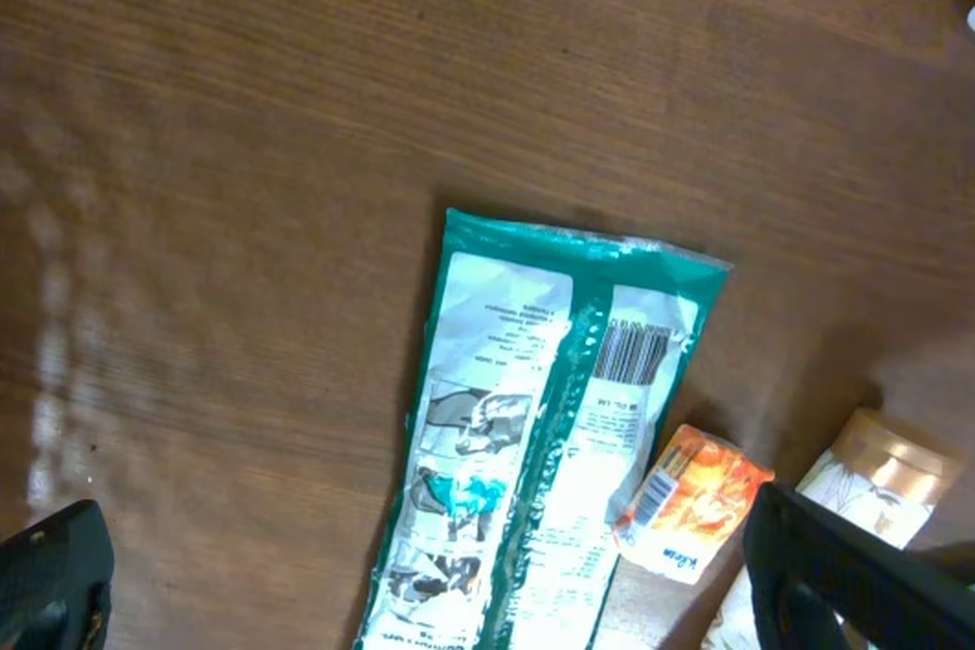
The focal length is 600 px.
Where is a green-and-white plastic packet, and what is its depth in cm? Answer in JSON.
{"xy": [570, 311], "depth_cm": 28.1}
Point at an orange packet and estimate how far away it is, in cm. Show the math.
Pixel: (689, 509)
Endpoints: (649, 568), (730, 446)
Size in pixels = sqrt((730 - 649)^2 + (568 - 446)^2) = 146 px
True size ≈ 7.7 cm
Distance = focal length * true size / size in pixels = 600 * 7.7 / 146 = 31.6 cm
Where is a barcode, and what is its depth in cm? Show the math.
Pixel: (636, 346)
Endpoints: (627, 382), (638, 324)
Size in pixels = sqrt((638 - 627)^2 + (382 - 324)^2) = 59 px
True size ≈ 2.9 cm
Distance = focal length * true size / size in pixels = 600 * 2.9 / 59 = 29.5 cm
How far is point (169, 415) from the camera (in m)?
0.306
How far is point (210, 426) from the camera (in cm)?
30.9
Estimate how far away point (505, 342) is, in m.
0.283
